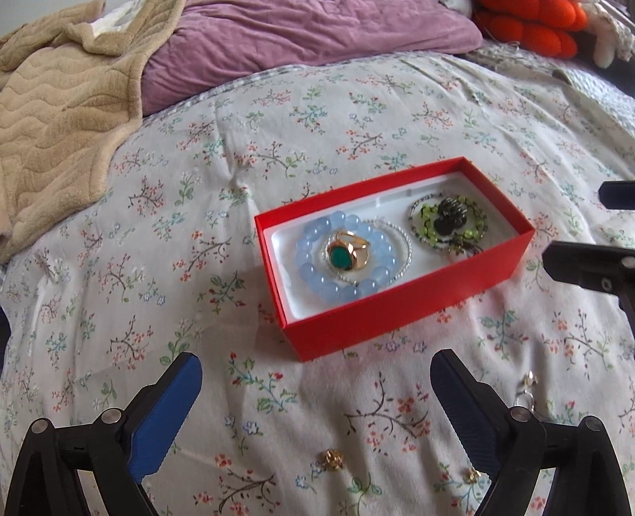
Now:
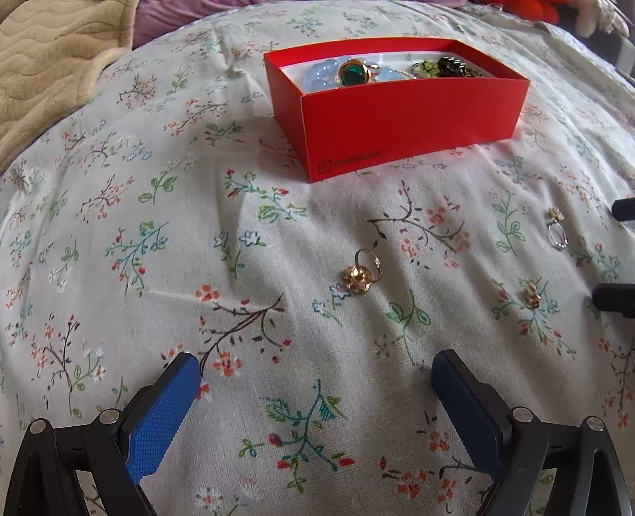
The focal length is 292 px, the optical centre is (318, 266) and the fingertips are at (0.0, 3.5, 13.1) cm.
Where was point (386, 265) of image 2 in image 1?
[354, 452]
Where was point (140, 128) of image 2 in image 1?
[151, 260]
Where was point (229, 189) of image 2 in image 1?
[233, 377]
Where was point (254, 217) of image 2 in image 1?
[253, 409]
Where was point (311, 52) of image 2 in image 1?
[303, 207]
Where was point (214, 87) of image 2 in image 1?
[217, 215]
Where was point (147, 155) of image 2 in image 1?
[161, 300]
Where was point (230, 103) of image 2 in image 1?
[232, 243]
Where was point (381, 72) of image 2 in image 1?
[372, 242]
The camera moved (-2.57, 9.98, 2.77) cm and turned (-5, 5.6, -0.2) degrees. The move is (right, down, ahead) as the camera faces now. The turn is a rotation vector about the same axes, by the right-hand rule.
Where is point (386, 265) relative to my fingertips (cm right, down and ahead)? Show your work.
In image 1: (354, 452)
Lens distortion: too large to triangulate
Depth ≈ 13.3 cm
Right of the camera = (x − centre x) × depth / focal length = (386 − 318) × 13.3 / 292 = 3.1 cm
Down from the camera = (y − centre y) × depth / focal length = (265 − 266) × 13.3 / 292 = 0.0 cm
From the fingertips = (right, down, depth) − fingertips = (3.1, 0.0, 13.3) − (0.0, 3.5, 13.1) = (3.1, -3.5, 0.2) cm
Between the fingers? no
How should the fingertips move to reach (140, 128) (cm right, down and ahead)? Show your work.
In image 1: (151, 260)
Lens distortion: too large to triangulate
Depth ≈ 21.5 cm
Right of the camera ≈ -16.7 cm
Down from the camera ≈ -13.1 cm
From the fingertips = (right, down, depth) − fingertips = (-16.7, -13.1, 21.5) − (0.0, 3.5, 13.1) = (-16.7, -16.6, 8.4) cm
Between the fingers? no
